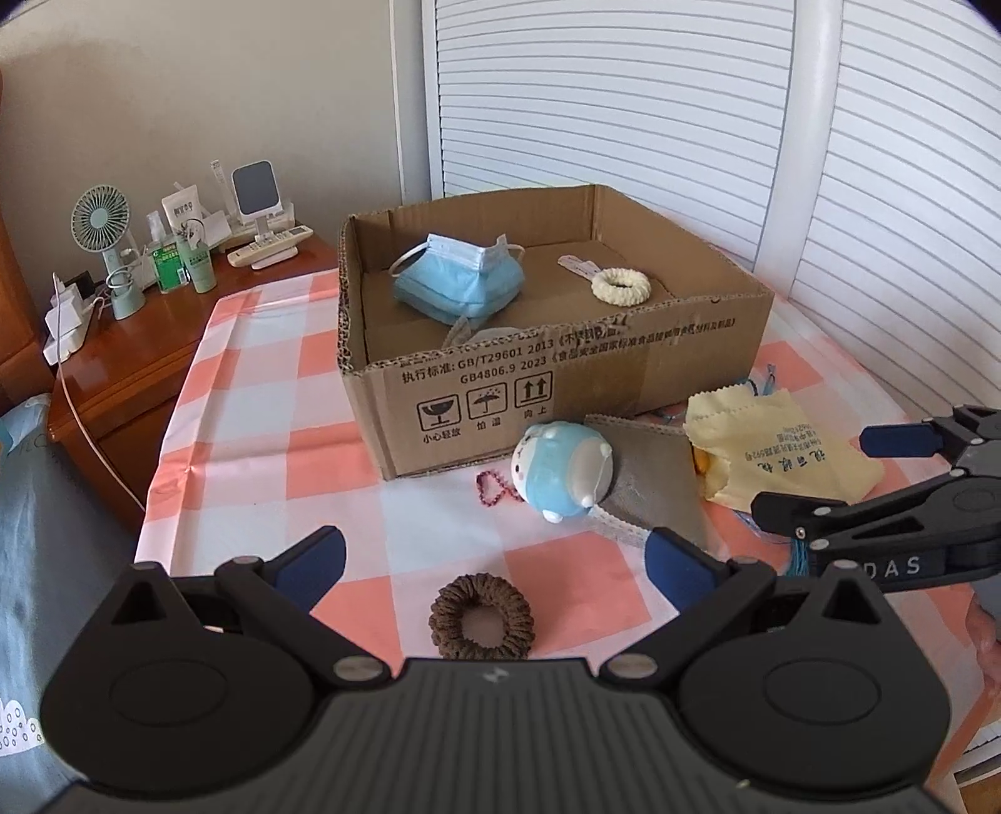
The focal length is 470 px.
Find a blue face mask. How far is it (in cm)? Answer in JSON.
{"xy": [459, 282], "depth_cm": 29.6}
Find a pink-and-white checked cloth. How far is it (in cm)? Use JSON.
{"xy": [249, 450], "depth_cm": 26.1}
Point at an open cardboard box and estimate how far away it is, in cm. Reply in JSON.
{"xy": [564, 388], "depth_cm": 23.5}
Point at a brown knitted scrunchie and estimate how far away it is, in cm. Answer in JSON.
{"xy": [481, 617], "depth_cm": 18.8}
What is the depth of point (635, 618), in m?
0.187
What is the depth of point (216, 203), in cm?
69.8
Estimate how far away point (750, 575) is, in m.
0.081
